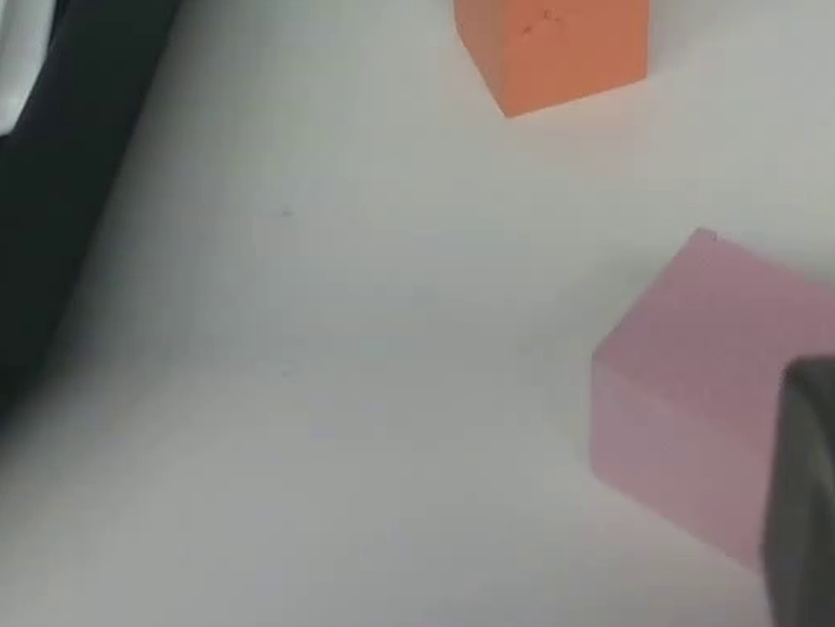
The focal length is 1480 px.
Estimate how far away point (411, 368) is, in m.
0.275
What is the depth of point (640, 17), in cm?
30.9
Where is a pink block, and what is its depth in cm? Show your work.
Position in the image: (706, 342)
Edges: (651, 507), (783, 268)
Size in pixels = √((783 − 651)² + (507 − 268)²) = 273 px
True size ≈ 4.5 cm
Distance from the camera = focal length × true size / size in pixels = 1480 × 4.5 / 273 = 24.4 cm
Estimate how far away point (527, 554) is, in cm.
24.5
